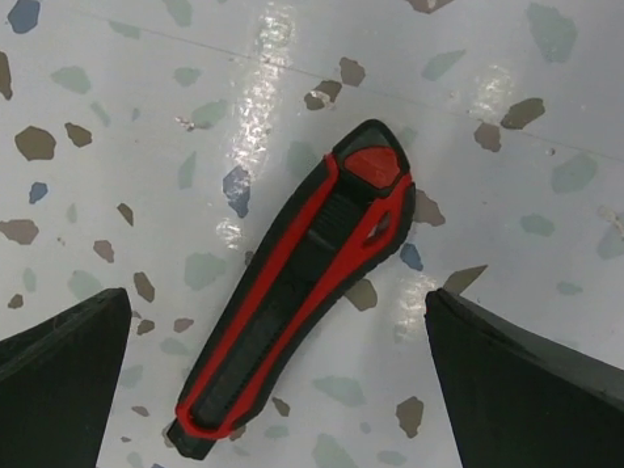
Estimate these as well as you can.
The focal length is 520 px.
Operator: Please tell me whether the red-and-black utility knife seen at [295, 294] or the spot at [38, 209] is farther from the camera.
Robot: the spot at [38, 209]
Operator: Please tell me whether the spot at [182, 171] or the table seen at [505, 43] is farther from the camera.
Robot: the spot at [182, 171]
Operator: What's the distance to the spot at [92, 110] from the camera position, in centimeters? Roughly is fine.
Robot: 20 cm
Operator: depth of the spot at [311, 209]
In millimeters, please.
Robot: 177 mm
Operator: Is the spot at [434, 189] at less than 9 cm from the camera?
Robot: nope
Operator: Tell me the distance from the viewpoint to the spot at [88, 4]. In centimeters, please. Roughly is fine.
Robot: 19 cm
